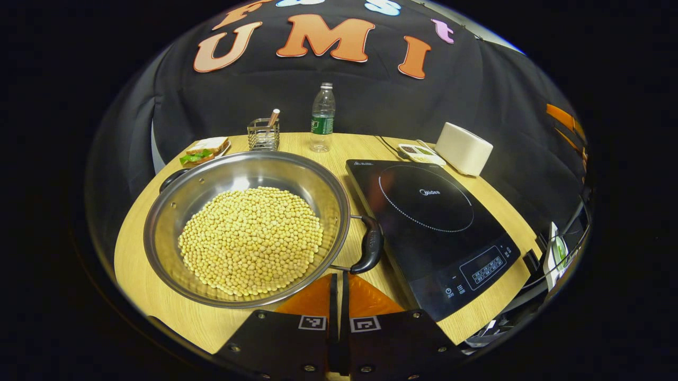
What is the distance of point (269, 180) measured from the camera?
293mm

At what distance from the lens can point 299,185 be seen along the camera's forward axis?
28.2 centimetres

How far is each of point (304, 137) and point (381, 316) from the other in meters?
0.59

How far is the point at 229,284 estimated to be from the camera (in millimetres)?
137

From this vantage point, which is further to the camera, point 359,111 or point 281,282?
point 359,111

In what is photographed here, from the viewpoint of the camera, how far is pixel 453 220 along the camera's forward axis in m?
0.23

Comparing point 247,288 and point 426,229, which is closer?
point 247,288

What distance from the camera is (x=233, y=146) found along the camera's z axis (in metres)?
0.46

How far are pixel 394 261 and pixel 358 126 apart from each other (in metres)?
0.66

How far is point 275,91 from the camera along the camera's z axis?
513 millimetres

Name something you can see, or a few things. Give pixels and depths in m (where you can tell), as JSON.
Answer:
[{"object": "clear bottle", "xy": [322, 117]}, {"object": "induction cooktop", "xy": [431, 221], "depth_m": 0.220}, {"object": "white toaster", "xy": [464, 148], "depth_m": 0.431}, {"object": "pot", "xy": [246, 225], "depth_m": 0.217}, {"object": "small divided dish", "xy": [421, 153], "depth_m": 0.525}, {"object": "wooden table", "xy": [500, 205]}]

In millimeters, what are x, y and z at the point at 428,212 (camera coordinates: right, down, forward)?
(141, 35, 236)

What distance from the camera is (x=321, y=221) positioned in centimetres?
23.6

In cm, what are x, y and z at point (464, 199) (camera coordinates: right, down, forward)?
(25.8, 1.4, 27.7)

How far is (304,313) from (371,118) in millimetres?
757

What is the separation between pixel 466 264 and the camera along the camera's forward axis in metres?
0.16

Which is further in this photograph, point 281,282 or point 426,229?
point 426,229

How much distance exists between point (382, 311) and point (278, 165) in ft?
0.93
